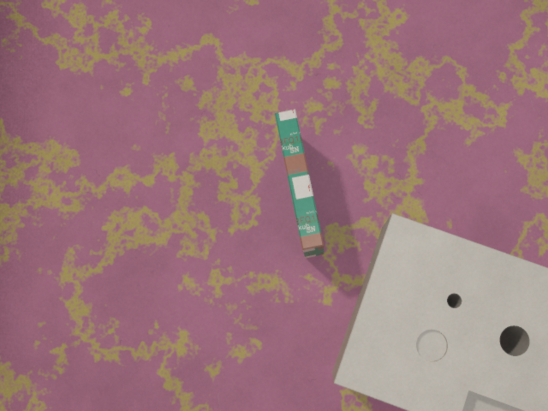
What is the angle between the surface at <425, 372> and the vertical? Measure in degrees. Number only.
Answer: 90
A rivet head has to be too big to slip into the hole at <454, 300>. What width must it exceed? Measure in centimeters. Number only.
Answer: 0.9
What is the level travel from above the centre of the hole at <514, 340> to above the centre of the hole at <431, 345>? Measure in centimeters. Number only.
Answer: 4.9
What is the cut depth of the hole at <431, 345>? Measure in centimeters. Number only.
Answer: 0.3
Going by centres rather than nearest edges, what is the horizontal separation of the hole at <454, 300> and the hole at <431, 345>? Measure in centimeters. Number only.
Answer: 3.0
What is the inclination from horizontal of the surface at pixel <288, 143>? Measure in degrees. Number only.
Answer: 0
